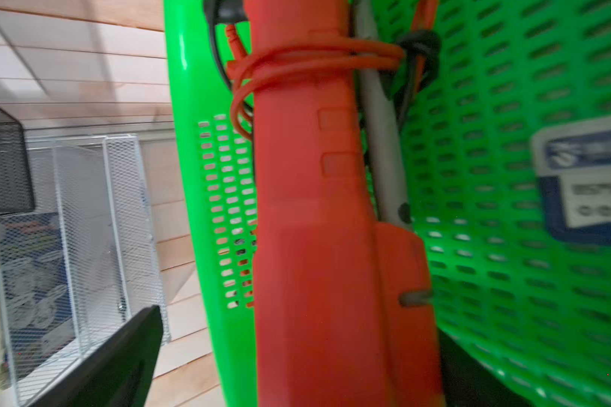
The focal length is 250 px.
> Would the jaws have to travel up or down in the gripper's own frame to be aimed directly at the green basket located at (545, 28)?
up
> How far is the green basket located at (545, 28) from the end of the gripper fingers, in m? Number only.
0.128
